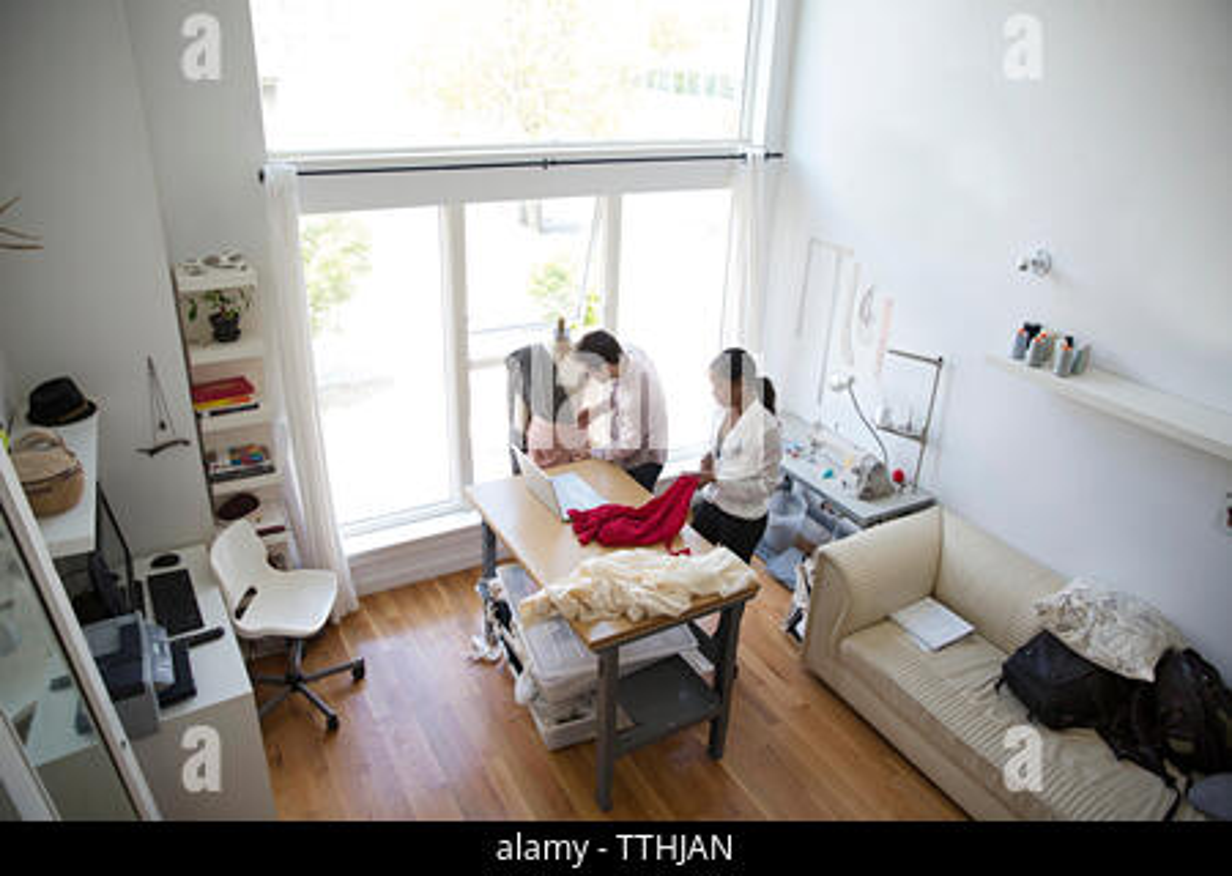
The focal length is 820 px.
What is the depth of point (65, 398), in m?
2.939
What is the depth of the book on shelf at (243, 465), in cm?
368.6
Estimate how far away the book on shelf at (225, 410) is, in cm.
352.7
